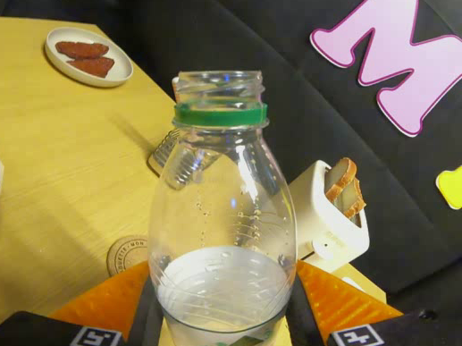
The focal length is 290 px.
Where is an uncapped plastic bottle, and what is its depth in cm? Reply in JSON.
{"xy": [222, 230], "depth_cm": 9.0}
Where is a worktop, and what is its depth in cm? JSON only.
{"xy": [40, 165], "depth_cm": 32.9}
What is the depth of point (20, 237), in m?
0.23
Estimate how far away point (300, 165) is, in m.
0.67
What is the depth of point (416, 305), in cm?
64.2
